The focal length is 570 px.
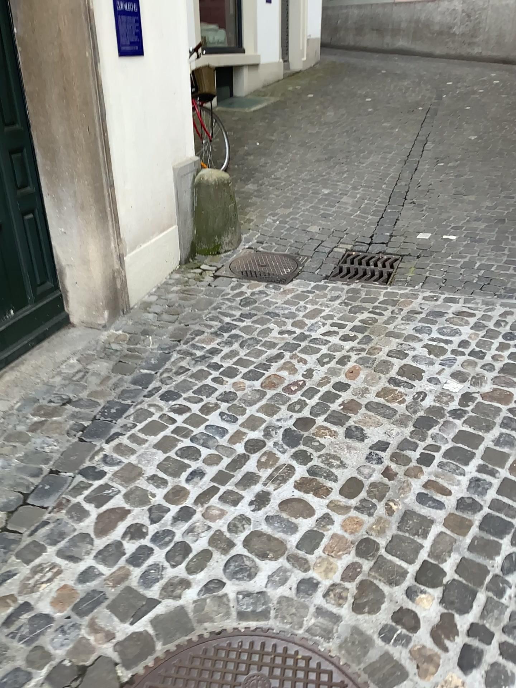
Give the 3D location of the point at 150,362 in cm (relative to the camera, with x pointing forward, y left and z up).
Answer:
(285, 53, -13)

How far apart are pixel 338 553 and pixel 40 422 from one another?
1.38m

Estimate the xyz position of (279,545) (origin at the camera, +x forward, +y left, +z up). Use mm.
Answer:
(1792, -71, -658)

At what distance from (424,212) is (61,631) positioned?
13.1 ft

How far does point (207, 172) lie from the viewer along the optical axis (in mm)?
4102

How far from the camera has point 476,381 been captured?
2.54 metres

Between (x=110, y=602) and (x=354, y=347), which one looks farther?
(x=354, y=347)

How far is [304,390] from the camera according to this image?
101 inches

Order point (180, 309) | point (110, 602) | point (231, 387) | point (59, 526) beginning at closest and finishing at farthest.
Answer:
1. point (110, 602)
2. point (59, 526)
3. point (231, 387)
4. point (180, 309)

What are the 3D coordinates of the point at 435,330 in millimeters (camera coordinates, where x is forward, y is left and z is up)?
(2986, -936, 31)

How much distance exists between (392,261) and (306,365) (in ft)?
4.84

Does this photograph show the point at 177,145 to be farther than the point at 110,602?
Yes

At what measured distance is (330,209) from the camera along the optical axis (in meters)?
4.75

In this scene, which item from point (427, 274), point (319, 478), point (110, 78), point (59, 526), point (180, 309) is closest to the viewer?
point (59, 526)

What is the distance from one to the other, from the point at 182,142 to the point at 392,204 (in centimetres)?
200

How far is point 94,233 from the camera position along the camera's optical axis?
9.91 ft

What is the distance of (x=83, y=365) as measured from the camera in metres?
2.84

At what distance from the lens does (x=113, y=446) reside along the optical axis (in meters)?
2.28

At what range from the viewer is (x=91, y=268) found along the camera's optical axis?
3.07 meters

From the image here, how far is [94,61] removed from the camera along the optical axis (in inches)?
106

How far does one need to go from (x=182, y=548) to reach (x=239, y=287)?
2090 millimetres

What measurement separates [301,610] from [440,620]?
378mm

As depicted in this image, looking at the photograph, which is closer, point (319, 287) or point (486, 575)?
point (486, 575)
